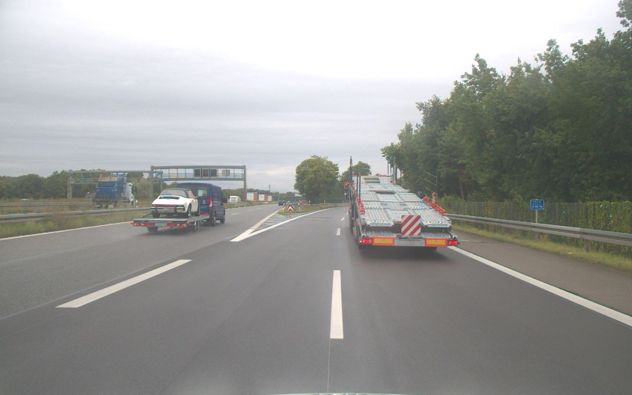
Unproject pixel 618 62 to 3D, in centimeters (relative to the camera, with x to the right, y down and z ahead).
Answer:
(1296, -550, 2289)

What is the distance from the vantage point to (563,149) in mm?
25552

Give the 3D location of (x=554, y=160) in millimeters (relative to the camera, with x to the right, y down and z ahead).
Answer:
(12085, -1800, 27171)

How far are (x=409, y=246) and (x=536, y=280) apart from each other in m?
3.40

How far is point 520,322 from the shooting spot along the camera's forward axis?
701 centimetres

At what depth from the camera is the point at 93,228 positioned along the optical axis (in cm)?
2674

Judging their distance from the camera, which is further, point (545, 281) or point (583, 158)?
point (583, 158)

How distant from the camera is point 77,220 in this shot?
26892 millimetres

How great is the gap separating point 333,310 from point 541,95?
78.3ft

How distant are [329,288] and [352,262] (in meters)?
3.90

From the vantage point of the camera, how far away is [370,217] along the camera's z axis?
13.5 metres

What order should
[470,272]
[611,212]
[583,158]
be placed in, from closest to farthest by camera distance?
1. [470,272]
2. [611,212]
3. [583,158]

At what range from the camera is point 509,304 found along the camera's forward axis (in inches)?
320

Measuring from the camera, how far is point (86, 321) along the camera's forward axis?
22.0 ft

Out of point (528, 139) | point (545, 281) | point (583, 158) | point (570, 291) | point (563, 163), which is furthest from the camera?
point (528, 139)

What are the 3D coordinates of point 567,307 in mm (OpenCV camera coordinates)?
(3757, 1565, 8022)

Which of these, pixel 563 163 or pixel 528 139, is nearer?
pixel 563 163

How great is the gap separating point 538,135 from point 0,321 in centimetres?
2578

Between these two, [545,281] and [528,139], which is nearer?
[545,281]

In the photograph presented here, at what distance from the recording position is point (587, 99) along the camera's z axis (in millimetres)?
23293

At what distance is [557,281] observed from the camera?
10.7m

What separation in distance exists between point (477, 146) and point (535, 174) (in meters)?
7.17

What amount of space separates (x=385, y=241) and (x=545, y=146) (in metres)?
17.6
